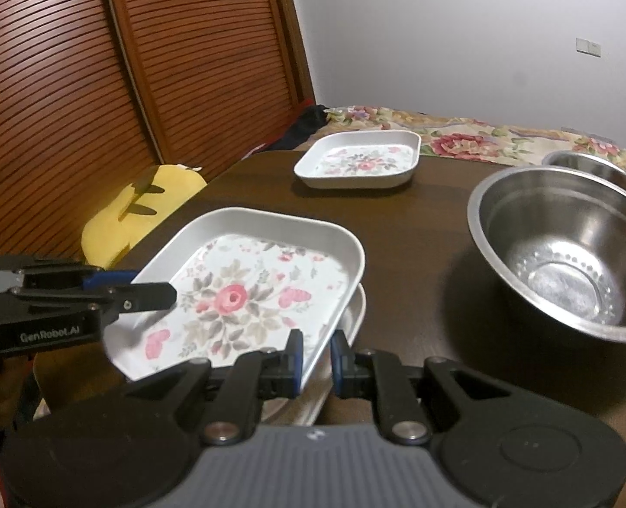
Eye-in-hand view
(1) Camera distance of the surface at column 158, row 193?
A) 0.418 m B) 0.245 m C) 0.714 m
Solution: C
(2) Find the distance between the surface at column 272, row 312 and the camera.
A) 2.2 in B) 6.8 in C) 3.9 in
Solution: B
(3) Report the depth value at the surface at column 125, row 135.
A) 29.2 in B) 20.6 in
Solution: A
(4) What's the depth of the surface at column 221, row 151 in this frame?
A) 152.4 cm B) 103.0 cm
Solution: B
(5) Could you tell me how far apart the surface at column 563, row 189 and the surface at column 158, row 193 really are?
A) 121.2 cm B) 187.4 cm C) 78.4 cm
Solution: C
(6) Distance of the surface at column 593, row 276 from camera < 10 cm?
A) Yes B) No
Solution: B
